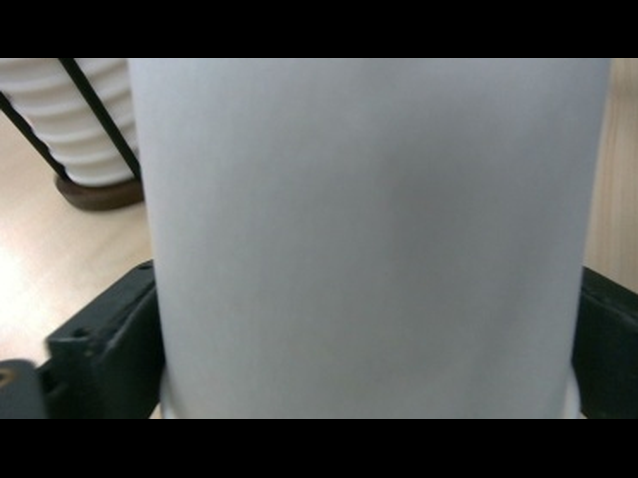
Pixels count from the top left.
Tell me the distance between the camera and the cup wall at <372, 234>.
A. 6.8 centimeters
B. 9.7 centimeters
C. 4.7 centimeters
C
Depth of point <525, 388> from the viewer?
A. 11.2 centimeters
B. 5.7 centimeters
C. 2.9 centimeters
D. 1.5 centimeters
B
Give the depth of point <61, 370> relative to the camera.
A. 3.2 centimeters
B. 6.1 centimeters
B
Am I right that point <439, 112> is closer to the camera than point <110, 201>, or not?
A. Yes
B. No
A
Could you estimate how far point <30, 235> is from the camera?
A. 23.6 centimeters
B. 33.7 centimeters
A
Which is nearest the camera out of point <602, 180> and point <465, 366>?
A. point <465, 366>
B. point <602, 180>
A
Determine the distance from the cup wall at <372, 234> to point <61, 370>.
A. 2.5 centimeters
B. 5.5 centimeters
B
